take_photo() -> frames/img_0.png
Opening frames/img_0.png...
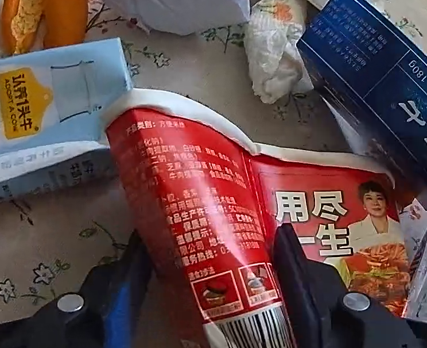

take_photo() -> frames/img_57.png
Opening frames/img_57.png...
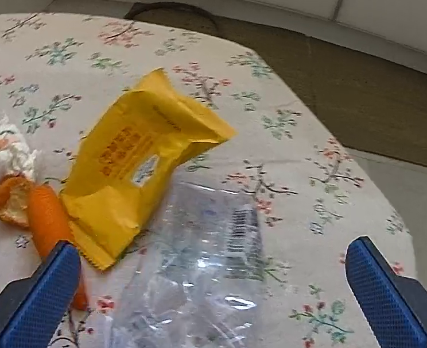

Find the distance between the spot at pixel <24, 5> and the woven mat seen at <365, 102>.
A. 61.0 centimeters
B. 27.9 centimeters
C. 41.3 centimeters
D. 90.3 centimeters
D

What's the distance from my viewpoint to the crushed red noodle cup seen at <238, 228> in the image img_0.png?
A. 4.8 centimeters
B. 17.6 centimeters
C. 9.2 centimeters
C

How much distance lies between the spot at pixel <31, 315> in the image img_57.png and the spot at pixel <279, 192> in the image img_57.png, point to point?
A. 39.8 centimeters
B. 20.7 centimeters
B

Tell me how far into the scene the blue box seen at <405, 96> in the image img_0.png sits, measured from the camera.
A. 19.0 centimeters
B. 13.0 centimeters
B

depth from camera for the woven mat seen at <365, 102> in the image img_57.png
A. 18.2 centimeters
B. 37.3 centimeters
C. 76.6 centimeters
C

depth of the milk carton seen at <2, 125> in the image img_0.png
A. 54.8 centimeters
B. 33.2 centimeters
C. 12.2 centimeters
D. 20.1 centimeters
C

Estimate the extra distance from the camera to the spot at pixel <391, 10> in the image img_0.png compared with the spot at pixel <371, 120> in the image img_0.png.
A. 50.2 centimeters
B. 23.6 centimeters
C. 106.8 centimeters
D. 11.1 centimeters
D

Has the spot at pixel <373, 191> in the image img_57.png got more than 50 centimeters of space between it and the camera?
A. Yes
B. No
B

